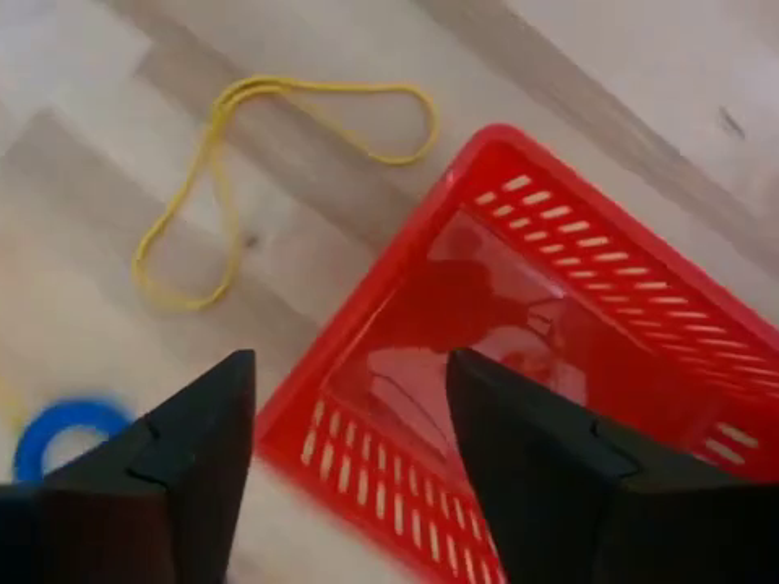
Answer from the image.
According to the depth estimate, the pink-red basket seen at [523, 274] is 18.8 cm from the camera.
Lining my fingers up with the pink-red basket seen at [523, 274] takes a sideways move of 6.4 cm right.
